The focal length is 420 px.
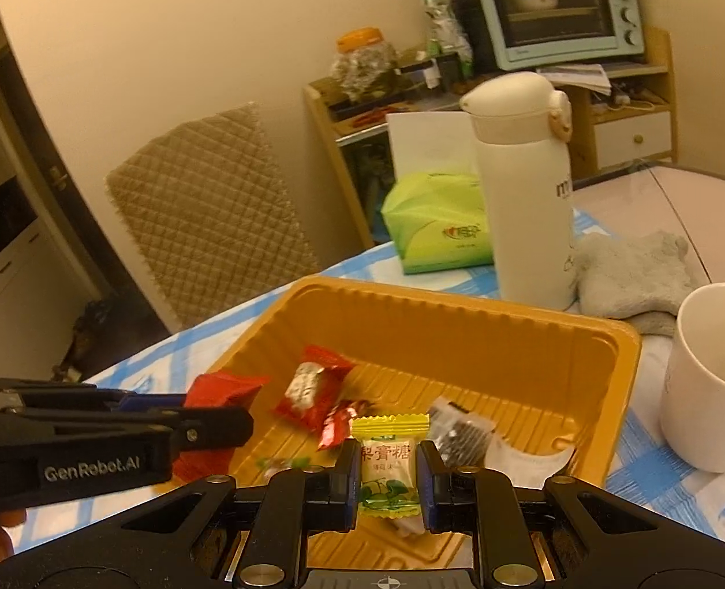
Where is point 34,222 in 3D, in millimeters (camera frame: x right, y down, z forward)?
(-2223, -562, 2289)

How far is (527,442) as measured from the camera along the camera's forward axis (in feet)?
0.80

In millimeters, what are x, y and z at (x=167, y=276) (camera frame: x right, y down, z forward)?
(-511, -57, 1056)

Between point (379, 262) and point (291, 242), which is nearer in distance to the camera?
point (379, 262)

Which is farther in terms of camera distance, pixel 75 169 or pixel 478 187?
pixel 75 169

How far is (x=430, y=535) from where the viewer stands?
21.6 centimetres

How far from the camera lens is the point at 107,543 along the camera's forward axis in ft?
0.18

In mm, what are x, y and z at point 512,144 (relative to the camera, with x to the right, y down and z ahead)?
(94, -99, 256)

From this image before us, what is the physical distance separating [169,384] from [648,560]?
46.1cm

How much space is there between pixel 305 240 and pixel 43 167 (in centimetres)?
260.8

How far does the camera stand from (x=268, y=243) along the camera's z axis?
42.54 inches

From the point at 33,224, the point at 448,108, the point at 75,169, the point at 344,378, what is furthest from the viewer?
the point at 33,224

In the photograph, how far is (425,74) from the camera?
85.8 centimetres

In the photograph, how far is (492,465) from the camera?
225 mm

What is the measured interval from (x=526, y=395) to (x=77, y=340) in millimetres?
2895

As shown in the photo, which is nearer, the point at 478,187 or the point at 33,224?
the point at 478,187

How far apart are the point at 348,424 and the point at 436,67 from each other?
2.814 ft

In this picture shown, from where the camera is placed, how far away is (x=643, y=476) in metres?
0.20

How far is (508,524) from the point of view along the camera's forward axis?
0.07 metres

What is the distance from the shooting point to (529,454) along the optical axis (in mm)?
234

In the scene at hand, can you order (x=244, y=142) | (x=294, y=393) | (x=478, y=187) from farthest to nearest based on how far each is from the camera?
(x=244, y=142), (x=478, y=187), (x=294, y=393)

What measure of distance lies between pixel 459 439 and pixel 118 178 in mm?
1030

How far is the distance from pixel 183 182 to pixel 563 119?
94.5 cm
